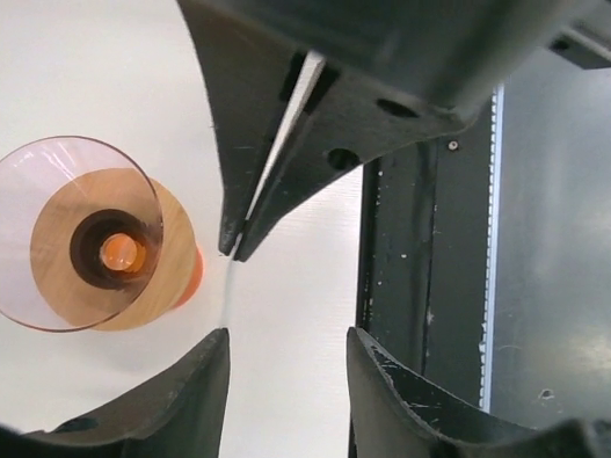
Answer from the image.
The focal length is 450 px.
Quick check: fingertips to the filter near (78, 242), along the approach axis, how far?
Something like 0.151 m.
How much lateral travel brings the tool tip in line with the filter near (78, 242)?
Something like 0.154 m to the left.
